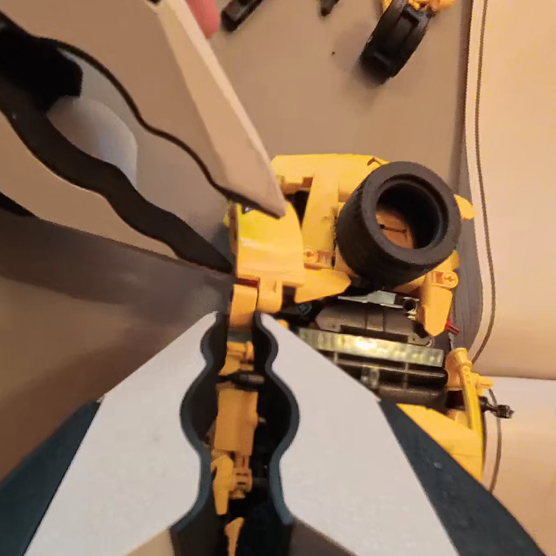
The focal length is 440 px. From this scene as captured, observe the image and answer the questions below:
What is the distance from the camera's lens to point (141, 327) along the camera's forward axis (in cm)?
19.7

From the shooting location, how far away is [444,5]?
26.2 cm

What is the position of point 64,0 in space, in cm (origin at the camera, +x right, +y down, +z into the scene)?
(-4.8, -5.9, 10.8)

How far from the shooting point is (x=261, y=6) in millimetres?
247

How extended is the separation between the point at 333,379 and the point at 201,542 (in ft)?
0.156

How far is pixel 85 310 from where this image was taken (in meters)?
0.191

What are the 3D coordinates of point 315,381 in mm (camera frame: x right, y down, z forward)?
(8, 25, 99)

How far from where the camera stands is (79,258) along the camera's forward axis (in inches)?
7.70

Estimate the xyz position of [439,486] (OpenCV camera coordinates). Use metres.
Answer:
(0.028, 0.037, 0.072)

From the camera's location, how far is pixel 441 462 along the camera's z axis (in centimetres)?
7.8

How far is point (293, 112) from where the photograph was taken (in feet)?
0.789

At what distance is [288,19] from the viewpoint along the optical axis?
0.250 metres

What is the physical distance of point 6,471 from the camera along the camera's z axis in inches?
6.56
